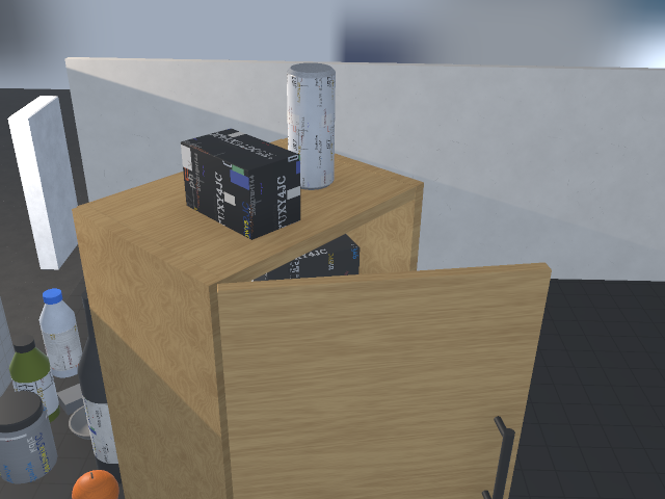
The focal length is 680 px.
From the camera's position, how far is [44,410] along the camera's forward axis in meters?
0.98

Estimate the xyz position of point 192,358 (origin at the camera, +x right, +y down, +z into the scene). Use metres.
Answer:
(-0.135, 0.105, 0.659)

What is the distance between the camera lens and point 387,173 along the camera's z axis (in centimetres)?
83.0

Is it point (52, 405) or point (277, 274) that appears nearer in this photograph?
point (277, 274)

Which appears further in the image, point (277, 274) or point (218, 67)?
point (218, 67)

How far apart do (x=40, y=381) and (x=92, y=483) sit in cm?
22.3

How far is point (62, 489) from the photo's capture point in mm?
980

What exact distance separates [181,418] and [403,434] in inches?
9.24

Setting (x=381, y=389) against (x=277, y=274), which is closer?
(x=381, y=389)

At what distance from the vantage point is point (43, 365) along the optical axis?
41.69 inches

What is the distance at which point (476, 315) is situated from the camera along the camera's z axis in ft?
2.10

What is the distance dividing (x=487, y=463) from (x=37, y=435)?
62.7cm

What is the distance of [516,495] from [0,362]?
121.7cm

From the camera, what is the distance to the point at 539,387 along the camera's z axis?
1.19m

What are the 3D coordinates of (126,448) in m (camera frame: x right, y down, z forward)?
(-0.261, 0.252, 0.864)

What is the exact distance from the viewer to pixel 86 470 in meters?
1.01

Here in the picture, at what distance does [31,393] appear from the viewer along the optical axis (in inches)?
39.01

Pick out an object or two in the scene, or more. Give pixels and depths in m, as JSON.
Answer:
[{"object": "box", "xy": [242, 182], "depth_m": 0.648}, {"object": "can", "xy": [312, 122], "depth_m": 0.740}, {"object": "jar", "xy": [25, 438], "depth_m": 0.949}, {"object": "block", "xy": [71, 399], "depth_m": 1.116}]
